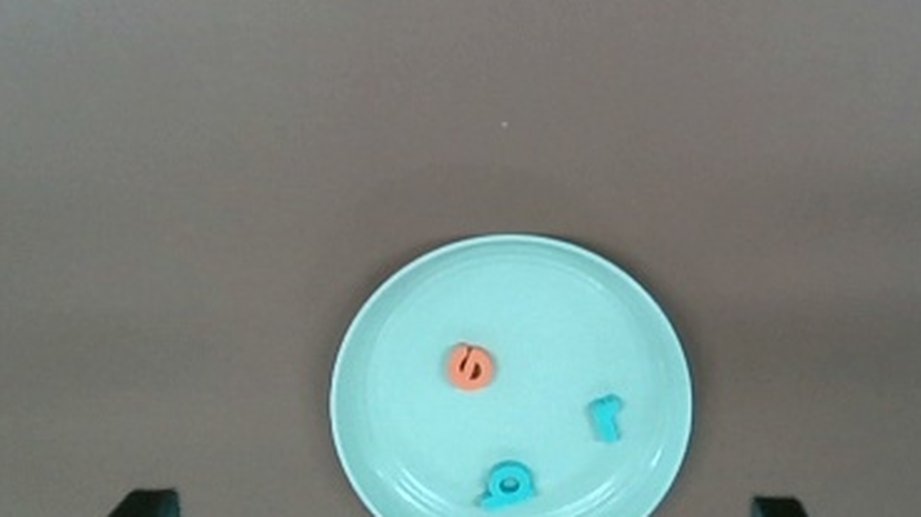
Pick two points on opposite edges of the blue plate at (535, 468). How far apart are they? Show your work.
True span ≈ 19.8 cm
Opposite edges: (330, 404), (690, 404)
Apparent span = 690 − 330 = 360 px
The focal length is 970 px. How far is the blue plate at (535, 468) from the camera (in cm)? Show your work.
Depth = focal length × true span / apparent span = 970 × 19.8 / 360 = 53.4 cm
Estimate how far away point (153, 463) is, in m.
0.562
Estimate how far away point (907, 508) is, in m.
0.562
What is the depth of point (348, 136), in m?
0.526
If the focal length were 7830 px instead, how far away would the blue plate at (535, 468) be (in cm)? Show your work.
Depth = focal length × true span / apparent span = 7830 × 19.8 / 360 = 430.6 cm
